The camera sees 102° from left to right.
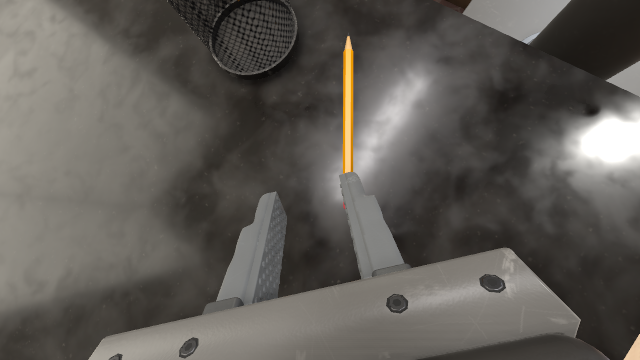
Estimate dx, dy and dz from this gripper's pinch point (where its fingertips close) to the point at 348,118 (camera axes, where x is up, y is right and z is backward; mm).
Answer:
(59, 28, -53)

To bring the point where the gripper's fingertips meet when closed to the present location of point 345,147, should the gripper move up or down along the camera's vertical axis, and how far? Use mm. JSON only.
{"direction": "up", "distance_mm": 36}

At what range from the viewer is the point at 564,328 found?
47mm

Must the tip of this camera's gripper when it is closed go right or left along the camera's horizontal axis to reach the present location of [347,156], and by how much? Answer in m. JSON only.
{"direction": "right", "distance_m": 0.026}

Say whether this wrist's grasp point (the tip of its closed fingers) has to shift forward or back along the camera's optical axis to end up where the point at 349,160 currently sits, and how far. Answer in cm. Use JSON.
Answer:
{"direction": "forward", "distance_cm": 4.7}

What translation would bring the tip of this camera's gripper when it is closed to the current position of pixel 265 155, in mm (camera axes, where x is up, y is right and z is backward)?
(31, -41, -65)

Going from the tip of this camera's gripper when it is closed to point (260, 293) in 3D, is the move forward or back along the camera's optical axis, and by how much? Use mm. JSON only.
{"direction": "back", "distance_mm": 62}

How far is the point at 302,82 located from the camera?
22.6 centimetres

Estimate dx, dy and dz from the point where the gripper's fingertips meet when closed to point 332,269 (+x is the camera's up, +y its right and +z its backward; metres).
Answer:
(-0.058, 0.014, -0.042)

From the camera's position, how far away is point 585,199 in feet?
0.591

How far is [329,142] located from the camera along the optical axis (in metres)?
0.213

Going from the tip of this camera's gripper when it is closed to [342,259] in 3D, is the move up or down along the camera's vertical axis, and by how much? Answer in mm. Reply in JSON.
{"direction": "down", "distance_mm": 50}

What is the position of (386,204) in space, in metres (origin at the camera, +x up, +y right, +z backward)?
(-0.019, 0.051, -0.199)

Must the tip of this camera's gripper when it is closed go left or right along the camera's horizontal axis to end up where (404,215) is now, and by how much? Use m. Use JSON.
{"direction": "right", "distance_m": 0.069}

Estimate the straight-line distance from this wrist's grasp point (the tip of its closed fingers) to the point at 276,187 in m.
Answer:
0.067

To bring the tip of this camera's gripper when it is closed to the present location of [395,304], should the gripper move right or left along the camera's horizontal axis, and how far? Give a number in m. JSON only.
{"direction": "right", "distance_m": 0.021}

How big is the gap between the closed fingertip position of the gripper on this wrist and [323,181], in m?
0.056

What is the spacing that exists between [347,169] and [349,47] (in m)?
0.105
